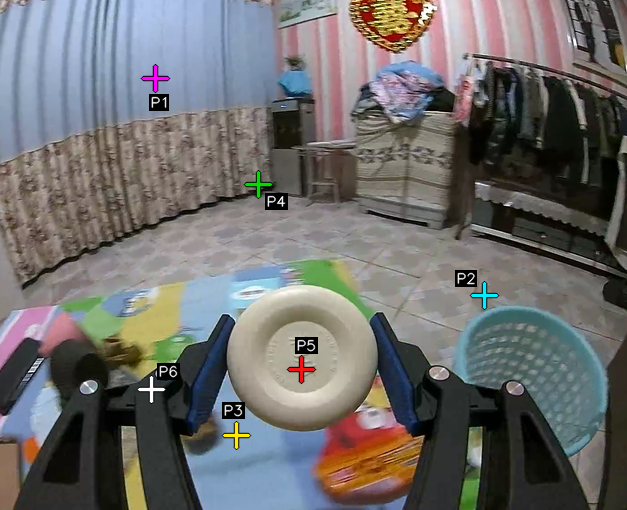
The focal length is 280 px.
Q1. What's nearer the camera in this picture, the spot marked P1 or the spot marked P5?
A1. the spot marked P5

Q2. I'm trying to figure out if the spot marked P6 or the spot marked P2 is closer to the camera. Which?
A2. the spot marked P6

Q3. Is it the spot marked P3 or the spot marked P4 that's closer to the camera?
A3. the spot marked P3

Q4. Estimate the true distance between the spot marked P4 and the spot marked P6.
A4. 10.0 feet

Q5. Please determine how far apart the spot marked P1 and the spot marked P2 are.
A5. 9.2 feet

